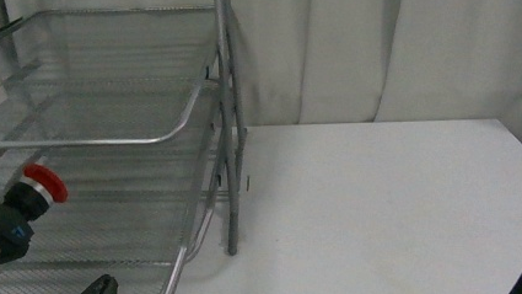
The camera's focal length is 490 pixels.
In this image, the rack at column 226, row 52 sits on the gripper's left.
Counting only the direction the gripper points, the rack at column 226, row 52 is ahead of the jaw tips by 39.0 centimetres.
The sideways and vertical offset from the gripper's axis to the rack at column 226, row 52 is 4.0 centimetres left and 7.1 centimetres down.
